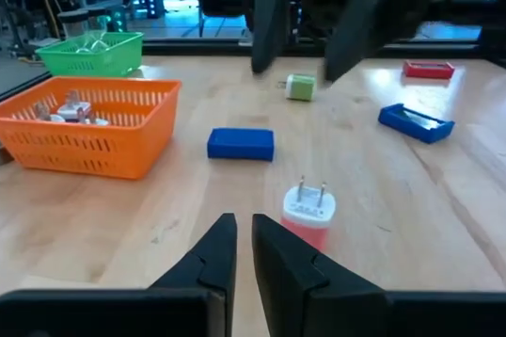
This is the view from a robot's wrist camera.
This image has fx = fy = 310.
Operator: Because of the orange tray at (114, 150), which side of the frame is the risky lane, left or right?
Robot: left
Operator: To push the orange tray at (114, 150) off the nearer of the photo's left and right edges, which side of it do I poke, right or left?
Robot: right
